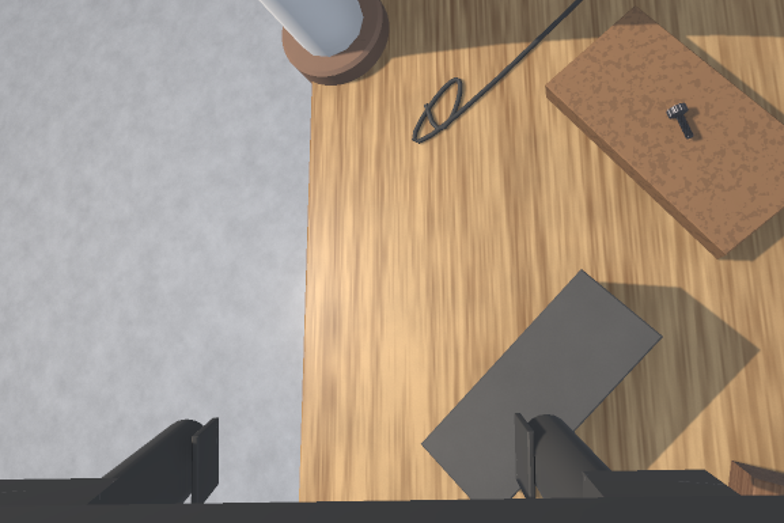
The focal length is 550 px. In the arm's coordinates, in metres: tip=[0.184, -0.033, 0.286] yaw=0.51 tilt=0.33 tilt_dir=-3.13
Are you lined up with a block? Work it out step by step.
Block: at (538, 382)
Where the gripper would land: (485, 381)
Error right in the image: about 0.039 m
Error up in the image: about 0.006 m
Image right, in the arm's axes = (cos(yaw), sin(yaw)) = (cos(0.51), sin(0.51)) = (0.873, 0.488)
Image up, in the arm's axes = (-sin(yaw), cos(yaw)) = (-0.488, 0.873)
Move = error right * image right + error up * image up = 0.039 * (0.873, 0.488) + 0.006 * (-0.488, 0.873) = (0.031, 0.024) m
Goal = tip + move = (0.184, -0.033) + (0.031, 0.024) = (0.215, -0.009) m
Length of the move = sqrt(0.031^2 + 0.024^2) = 0.039 m
Lined up (within 0.02 m)? 0.039 >= 0.02, so no
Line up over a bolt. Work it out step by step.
Bolt: at (681, 118)
Where the gripper would land: (485, 381)
Error right in the image: about 0.135 m
Error up in the image: about 0.162 m
Image right, in the arm's axes = (cos(yaw), sin(yaw)) = (cos(0.51), sin(0.51)) = (0.873, 0.488)
Image up, in the arm's axes = (-sin(yaw), cos(yaw)) = (-0.488, 0.873)
Move = error right * image right + error up * image up = 0.135 * (0.873, 0.488) + 0.162 * (-0.488, 0.873) = (0.039, 0.207) m
Goal = tip + move = (0.184, -0.033) + (0.039, 0.207) = (0.223, 0.174) m
Length of the move = sqrt(0.039^2 + 0.207^2) = 0.211 m
Lined up already (within 0.02 m)? 0.211 >= 0.02, so no
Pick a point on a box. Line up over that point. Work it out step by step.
Box: at (652, 147)
Where the gripper would land: (485, 381)
Error right in the image: about 0.118 m
Error up in the image: about 0.148 m
Image right, in the arm's axes = (cos(yaw), sin(yaw)) = (cos(0.51), sin(0.51)) = (0.873, 0.488)
Image up, in the arm's axes = (-sin(yaw), cos(yaw)) = (-0.488, 0.873)
Move = error right * image right + error up * image up = 0.118 * (0.873, 0.488) + 0.148 * (-0.488, 0.873) = (0.031, 0.187) m
Goal = tip + move = (0.184, -0.033) + (0.031, 0.187) = (0.215, 0.154) m
Length of the move = sqrt(0.031^2 + 0.187^2) = 0.190 m
Lined up already (within 0.02 m)? 0.190 >= 0.02, so no
